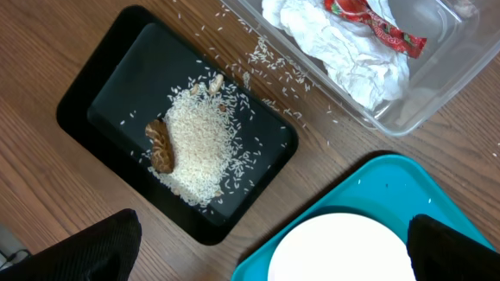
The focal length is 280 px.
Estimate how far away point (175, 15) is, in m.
0.37
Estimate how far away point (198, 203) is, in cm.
37.9
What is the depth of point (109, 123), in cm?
38.2
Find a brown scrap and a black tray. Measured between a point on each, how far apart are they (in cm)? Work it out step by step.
Brown scrap: pixel (161, 143), depth ≈ 35.9 cm
Black tray: pixel (111, 82), depth ≈ 37.9 cm
Offset in the image plane ≈ 11.1 cm
Depth offset = 37.9 − 35.9 = 2.0 cm
Total distance = √(offset in the image plane² + depth offset²) = √(11.1² + 2.0²) = 11.3 cm
